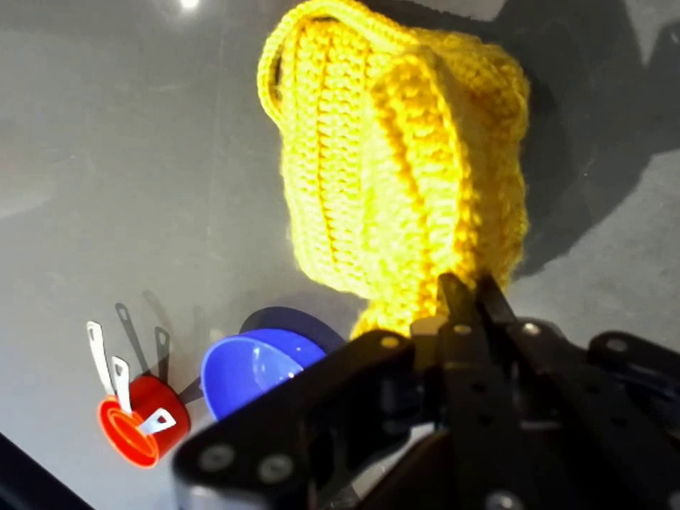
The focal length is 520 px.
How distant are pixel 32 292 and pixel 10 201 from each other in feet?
0.38

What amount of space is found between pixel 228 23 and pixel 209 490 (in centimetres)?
33.9

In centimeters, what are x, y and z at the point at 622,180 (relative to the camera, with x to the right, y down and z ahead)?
(15.0, -4.0, 26.6)

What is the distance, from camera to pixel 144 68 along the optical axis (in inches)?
16.17

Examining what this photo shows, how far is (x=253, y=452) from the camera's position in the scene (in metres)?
0.09

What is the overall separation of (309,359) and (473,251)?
10.41 inches

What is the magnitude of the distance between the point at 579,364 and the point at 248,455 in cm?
6.7

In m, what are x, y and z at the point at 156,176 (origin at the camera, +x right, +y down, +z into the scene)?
(-0.154, -0.066, 0.451)

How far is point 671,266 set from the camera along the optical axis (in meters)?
0.27

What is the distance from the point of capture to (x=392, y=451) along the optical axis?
11.9 cm

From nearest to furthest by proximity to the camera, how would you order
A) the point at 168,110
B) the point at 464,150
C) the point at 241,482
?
1. the point at 241,482
2. the point at 464,150
3. the point at 168,110

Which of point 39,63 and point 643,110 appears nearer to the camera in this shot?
point 643,110

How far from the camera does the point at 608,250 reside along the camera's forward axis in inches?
11.18

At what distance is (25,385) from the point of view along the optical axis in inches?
29.88

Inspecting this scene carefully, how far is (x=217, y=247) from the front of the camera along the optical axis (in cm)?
44.7

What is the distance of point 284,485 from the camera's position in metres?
0.09

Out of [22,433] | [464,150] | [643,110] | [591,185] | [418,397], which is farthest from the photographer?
[22,433]

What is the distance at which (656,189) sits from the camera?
0.26m

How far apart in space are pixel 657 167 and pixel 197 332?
410 mm

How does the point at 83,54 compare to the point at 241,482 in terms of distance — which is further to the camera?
the point at 83,54

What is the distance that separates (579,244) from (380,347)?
0.22 metres

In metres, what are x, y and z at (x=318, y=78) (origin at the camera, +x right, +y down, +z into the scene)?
(-0.011, -0.092, 0.273)

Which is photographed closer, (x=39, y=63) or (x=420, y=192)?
(x=420, y=192)
